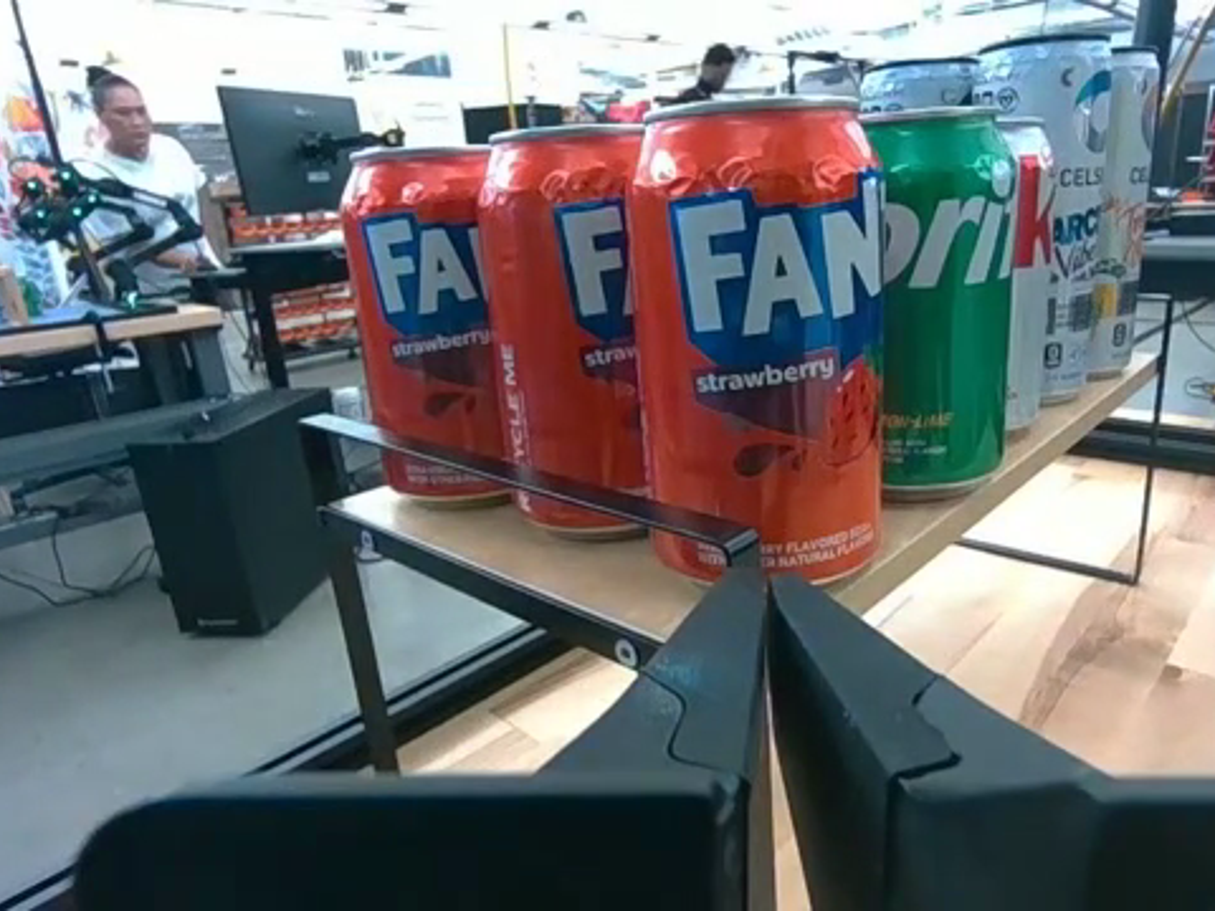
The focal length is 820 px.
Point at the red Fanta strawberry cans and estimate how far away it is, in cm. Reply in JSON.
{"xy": [758, 342], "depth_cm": 18.9}
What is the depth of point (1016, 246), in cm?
30.3
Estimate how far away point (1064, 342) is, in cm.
37.0
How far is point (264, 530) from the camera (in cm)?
221.3
